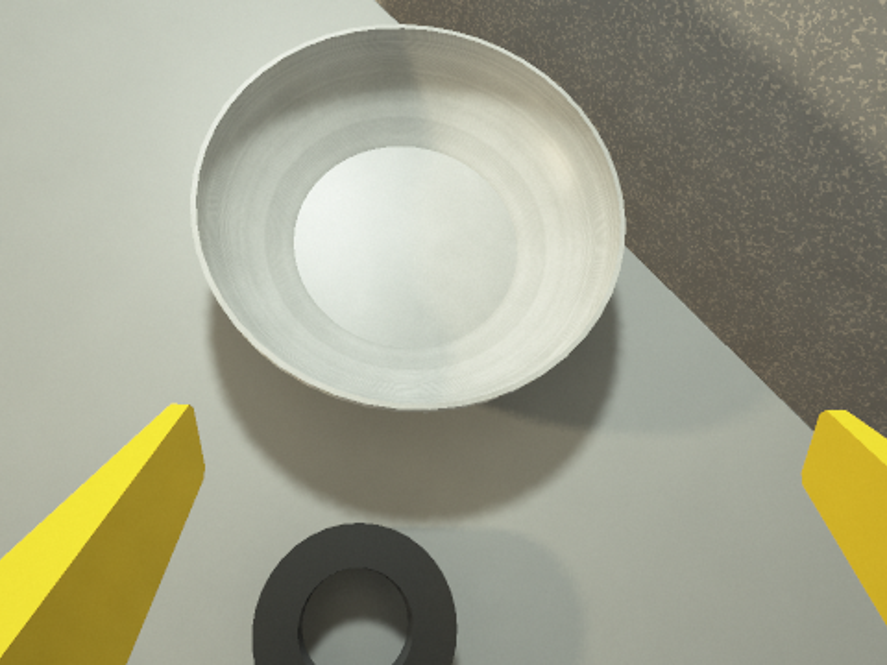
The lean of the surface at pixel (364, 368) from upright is 56 deg.
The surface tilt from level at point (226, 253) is 52 deg.
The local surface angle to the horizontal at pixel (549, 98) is 78 deg.
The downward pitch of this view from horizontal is 69 deg.
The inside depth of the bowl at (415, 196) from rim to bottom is 31mm.
